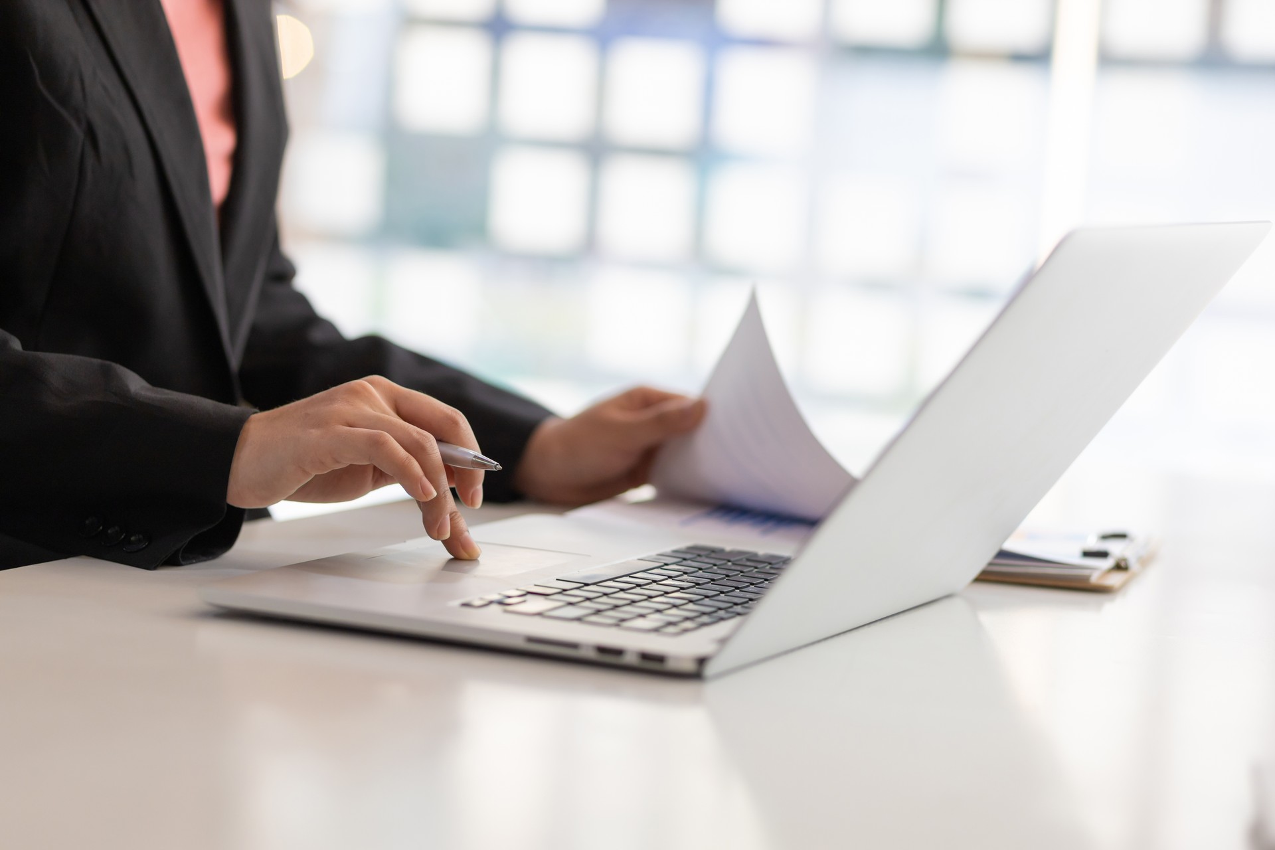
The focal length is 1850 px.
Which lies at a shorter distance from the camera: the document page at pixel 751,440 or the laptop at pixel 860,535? laptop
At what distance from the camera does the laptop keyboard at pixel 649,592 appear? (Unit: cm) 73.1
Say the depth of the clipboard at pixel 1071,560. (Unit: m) 0.878
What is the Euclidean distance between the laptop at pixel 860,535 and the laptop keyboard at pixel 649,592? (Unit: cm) 10.7
